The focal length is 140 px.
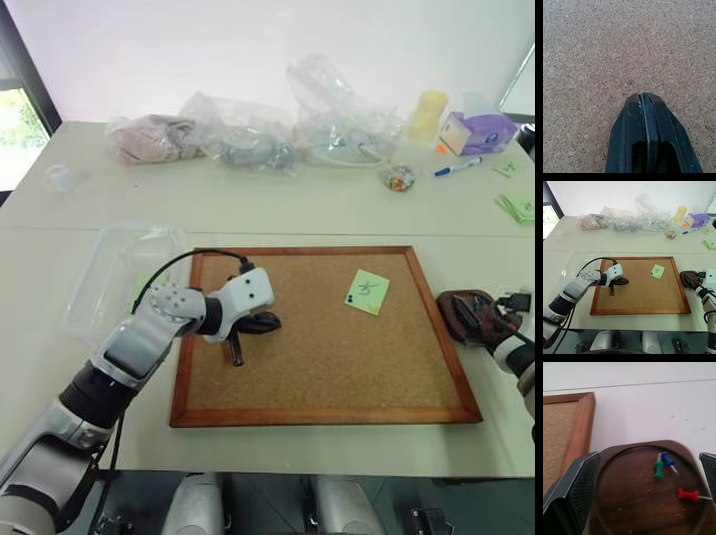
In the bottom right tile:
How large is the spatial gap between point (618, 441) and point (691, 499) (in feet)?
0.295

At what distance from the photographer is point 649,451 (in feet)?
0.459

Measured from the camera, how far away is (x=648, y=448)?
142 mm

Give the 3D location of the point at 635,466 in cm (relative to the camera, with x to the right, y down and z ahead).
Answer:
(0.6, 1.7, 13.0)

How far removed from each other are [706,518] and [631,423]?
12.2 cm

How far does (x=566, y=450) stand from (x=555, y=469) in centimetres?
2.1

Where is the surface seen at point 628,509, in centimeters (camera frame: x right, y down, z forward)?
(-0.1, 4.6, 10.8)

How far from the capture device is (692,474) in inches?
4.90

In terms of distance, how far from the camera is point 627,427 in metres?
0.172

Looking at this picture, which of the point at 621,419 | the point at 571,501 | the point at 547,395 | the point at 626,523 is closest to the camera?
the point at 571,501

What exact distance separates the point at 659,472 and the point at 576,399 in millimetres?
147

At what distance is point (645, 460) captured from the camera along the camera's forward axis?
0.134m

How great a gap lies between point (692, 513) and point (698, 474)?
35 millimetres

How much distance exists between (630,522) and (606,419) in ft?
0.403

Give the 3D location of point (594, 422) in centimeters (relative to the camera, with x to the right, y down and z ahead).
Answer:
(-4.3, -3.2, 17.7)

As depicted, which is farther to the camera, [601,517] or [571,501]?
[601,517]

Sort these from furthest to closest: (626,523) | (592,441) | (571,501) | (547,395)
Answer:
(547,395), (592,441), (626,523), (571,501)

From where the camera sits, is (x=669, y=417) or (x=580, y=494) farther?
(x=669, y=417)

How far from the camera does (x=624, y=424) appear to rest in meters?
0.175

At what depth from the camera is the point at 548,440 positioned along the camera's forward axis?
0.148 m

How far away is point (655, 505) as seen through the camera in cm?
10.9

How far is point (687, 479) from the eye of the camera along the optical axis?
122 millimetres
